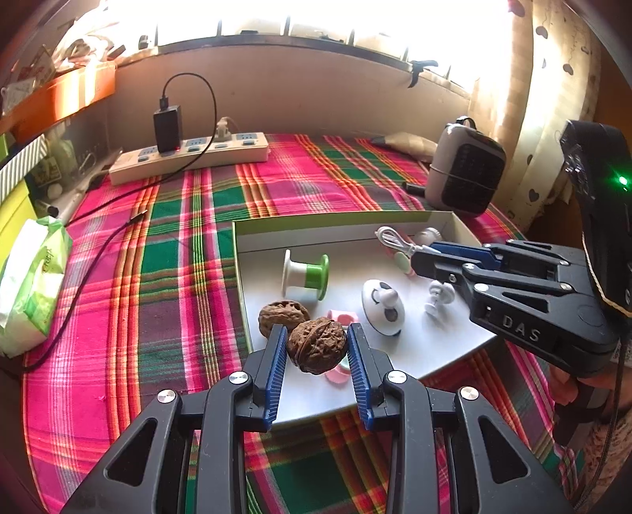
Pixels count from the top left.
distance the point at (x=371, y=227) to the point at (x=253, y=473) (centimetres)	22
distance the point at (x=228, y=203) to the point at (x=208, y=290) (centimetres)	12
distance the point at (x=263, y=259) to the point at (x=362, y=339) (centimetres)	12
